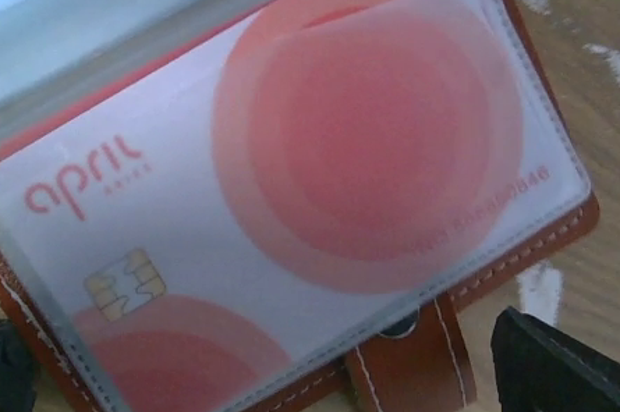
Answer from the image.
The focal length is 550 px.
* **EE vertical move in image to aim at the red-and-white card at (340, 148):** up
* **wrist-cam end effector alignment to the card holder at (410, 391) (mm):** right by 28, then down by 13
* **the red-and-white card at (340, 148) horizontal offset from tool tip (mm):** right by 13
* **the card holder at (410, 391) camera distance (mm):** 103
